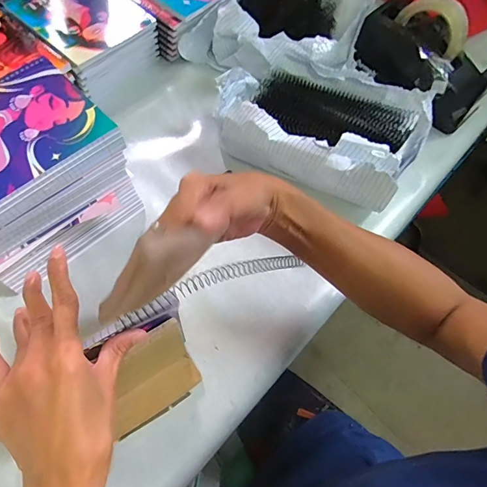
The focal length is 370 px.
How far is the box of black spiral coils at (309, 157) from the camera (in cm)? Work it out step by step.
Edges: (216, 107), (426, 138)
Physical size ~ 29.4 cm
Apparent size = sqrt((426 - 216)**2 + (138 - 107)**2) = 212 px
Depth = focal length * physical size / apparent size = 370 * 29.4 / 212 = 51.3 cm
